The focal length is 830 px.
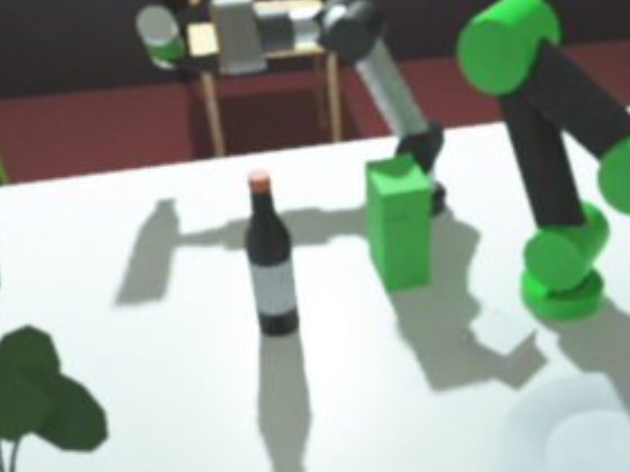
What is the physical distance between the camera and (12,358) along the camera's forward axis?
0.648 meters

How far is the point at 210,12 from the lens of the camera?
1.387 m

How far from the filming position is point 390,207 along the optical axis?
1.105m

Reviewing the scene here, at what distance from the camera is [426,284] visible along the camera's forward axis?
3.892 ft

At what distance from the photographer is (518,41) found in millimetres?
945

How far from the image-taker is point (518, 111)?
3.294 ft
